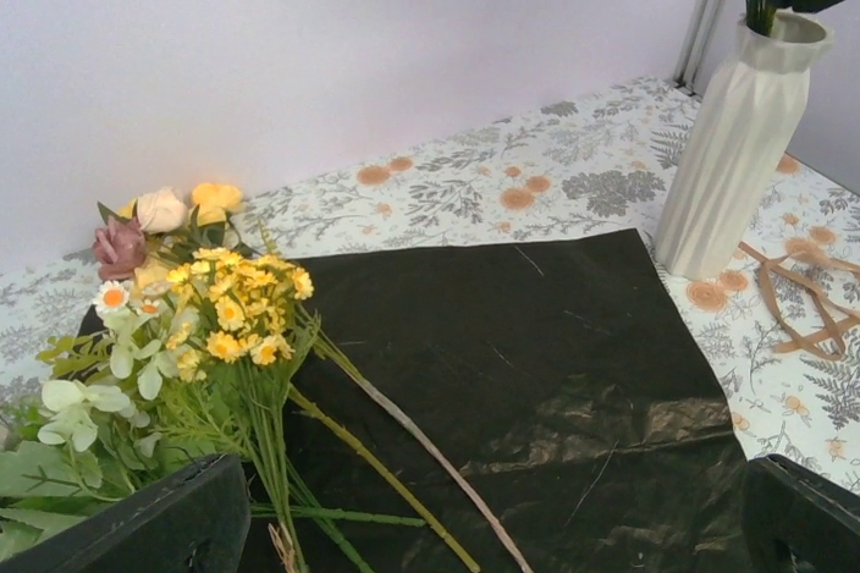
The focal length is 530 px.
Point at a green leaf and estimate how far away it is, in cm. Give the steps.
Position in the image: (25, 473)
Edges: (22, 442), (22, 496)
Apparent span = 496 - 442 = 54 px
True span ~ 2.9 cm
Depth = focal length * true span / apparent span = 530 * 2.9 / 54 = 28.5 cm
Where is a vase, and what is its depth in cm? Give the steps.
Position in the image: (755, 98)
Edges: (695, 124), (776, 163)
Apparent span = sqrt((776 - 695)**2 + (163 - 124)**2) = 90 px
True span ~ 7.5 cm
Depth = focal length * true span / apparent span = 530 * 7.5 / 90 = 44.2 cm
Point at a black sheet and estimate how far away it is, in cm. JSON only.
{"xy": [521, 341], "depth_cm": 48.4}
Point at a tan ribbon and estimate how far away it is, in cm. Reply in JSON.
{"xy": [801, 342], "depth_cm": 49.2}
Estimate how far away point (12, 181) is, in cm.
48.1
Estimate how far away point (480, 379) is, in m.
0.456
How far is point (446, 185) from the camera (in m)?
0.644
